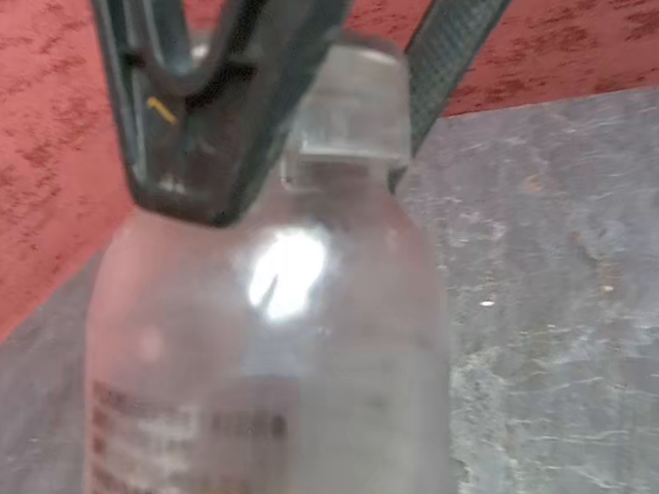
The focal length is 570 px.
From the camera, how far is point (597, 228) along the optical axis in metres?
0.390

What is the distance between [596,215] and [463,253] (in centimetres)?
8.8

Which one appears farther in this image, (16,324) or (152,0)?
(16,324)

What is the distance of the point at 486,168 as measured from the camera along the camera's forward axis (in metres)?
0.493

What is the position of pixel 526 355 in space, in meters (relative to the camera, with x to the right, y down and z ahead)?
(0.104, 0.053, 0.325)

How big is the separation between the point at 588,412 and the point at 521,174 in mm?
225

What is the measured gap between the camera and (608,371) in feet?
0.993

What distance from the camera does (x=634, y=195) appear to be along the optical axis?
406 mm

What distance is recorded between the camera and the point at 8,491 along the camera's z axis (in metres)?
0.359

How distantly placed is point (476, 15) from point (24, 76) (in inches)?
23.79

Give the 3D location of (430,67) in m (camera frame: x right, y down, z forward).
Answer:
(0.016, -0.028, 0.096)

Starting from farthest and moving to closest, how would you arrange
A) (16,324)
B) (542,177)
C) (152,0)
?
(16,324) → (542,177) → (152,0)

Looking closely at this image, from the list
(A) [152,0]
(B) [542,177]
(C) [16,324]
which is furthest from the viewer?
(C) [16,324]

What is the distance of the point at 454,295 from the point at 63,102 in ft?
1.582

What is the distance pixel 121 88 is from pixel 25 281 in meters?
0.590

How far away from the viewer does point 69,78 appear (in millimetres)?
618

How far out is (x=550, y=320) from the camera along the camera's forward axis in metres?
0.339

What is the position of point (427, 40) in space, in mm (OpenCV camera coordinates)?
(16, -33, 96)

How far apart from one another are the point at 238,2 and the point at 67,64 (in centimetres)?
65.8

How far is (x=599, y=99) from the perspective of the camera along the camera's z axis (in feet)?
1.736

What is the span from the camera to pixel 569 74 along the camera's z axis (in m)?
0.602

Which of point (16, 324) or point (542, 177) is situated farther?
point (16, 324)
